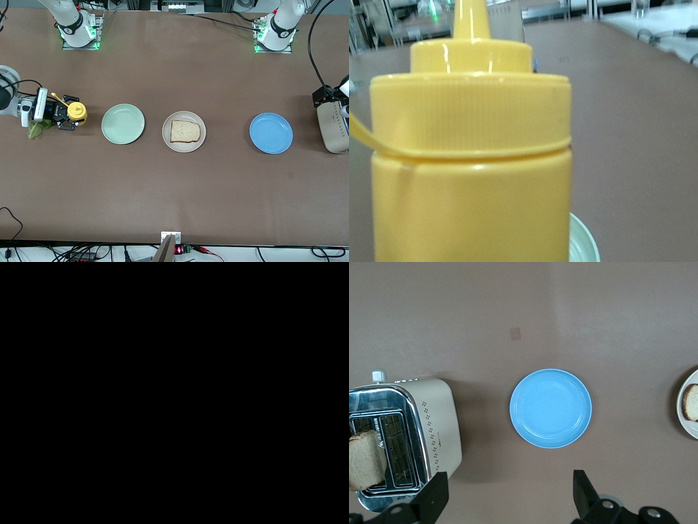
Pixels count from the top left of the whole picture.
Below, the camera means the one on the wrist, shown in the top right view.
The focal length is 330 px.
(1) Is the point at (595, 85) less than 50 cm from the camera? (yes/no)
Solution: No
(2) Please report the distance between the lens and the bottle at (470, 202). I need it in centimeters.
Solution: Roughly 7.8 cm from the viewpoint.
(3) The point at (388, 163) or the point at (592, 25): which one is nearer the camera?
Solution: The point at (388, 163) is closer.
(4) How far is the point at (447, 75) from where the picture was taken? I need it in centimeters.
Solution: Close to 7.7 cm.
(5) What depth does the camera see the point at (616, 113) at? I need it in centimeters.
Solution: It's roughly 63.3 cm from the lens.
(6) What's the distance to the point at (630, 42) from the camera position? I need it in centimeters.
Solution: 108.2 cm from the camera.
